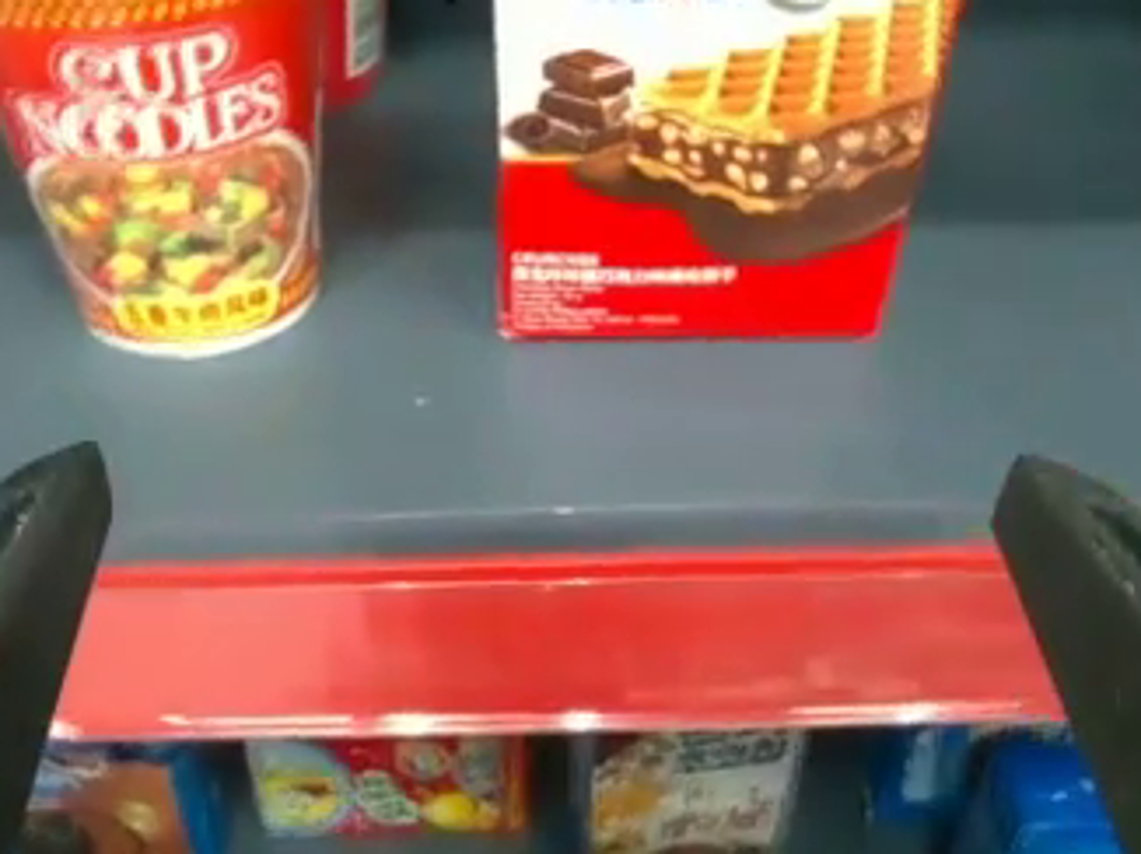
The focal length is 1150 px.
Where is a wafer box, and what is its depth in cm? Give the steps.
Position in the image: (722, 120)
Opposite edges: (498, 124), (932, 124)
Size in the image = 932 - 498 = 434 px
True size ≈ 9.5 cm
Depth = focal length · true size / size in the image = 1150 · 9.5 / 434 = 25.2 cm
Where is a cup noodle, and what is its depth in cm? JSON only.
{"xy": [145, 120], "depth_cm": 24.4}
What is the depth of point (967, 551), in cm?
23.2
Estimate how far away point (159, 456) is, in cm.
25.9
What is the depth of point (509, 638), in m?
0.234
